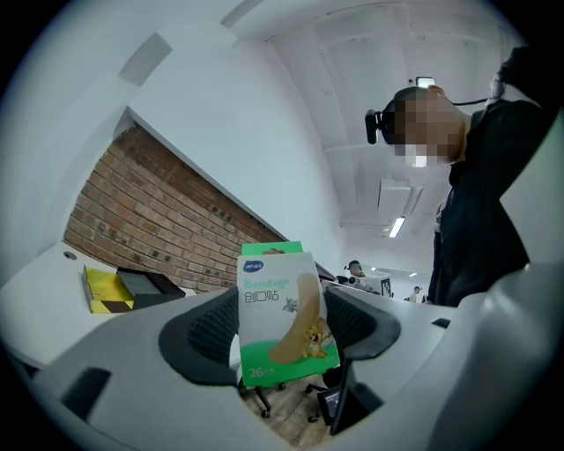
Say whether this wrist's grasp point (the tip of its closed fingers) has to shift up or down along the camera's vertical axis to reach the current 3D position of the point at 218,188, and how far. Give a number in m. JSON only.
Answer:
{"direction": "up", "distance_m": 0.268}

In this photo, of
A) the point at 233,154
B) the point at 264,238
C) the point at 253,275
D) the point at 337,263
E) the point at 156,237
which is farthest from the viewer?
the point at 337,263

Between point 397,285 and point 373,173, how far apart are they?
411.6 centimetres

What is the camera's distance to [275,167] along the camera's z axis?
1.148m

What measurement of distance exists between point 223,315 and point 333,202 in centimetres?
305.1

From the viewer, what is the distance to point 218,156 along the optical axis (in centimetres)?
71.2

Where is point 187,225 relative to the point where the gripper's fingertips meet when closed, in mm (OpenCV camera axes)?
(-581, -31, 621)

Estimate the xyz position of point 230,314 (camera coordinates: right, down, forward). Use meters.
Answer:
(-0.032, 0.060, 0.073)

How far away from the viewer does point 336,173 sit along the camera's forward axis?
2.519 meters

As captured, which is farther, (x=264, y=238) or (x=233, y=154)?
(x=264, y=238)

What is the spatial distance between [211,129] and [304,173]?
119.6 centimetres

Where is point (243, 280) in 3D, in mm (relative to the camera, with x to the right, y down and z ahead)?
(-28, 44, 95)

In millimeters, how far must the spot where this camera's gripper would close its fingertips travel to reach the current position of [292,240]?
1385

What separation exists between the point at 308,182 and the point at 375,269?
408.5 cm

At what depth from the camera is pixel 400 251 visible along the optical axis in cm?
342.6

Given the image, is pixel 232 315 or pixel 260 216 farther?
pixel 260 216

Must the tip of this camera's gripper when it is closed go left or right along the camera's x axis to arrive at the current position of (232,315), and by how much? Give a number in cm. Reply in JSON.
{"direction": "left", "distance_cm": 3.9}

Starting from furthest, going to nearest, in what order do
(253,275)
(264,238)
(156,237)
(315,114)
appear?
(315,114) > (264,238) > (156,237) > (253,275)

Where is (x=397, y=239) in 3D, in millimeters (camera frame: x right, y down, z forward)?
(3855, 551, 3526)

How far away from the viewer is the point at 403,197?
77.31 inches

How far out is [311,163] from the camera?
1.758 metres

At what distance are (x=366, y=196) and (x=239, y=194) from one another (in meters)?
3.000

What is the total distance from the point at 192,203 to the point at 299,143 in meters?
1.335

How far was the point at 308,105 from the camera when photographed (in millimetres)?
1536

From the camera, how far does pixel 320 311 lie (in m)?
0.084

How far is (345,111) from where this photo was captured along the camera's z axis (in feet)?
4.774

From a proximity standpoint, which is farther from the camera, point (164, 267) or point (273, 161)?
point (273, 161)
